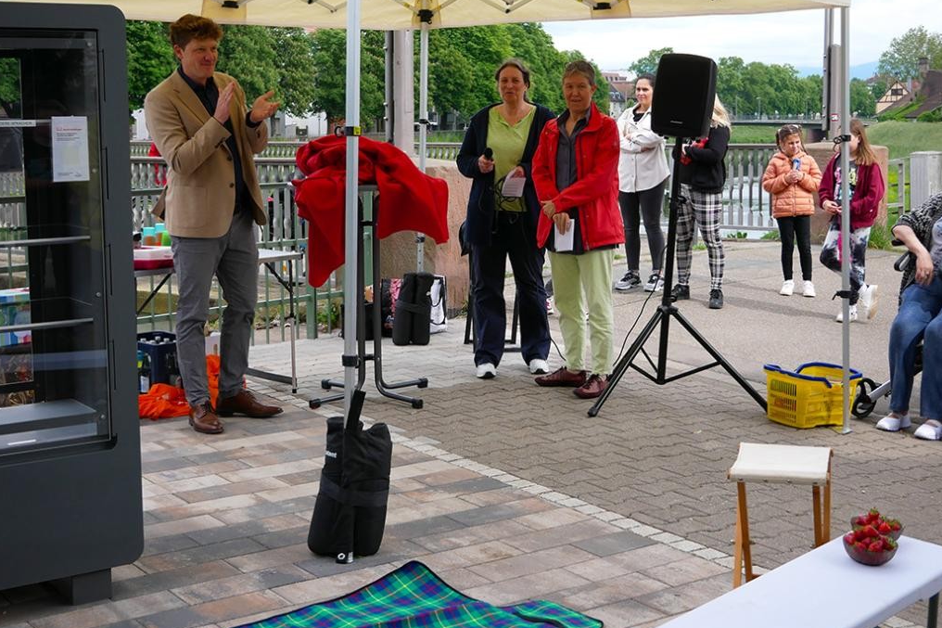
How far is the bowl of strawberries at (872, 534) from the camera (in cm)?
381.2
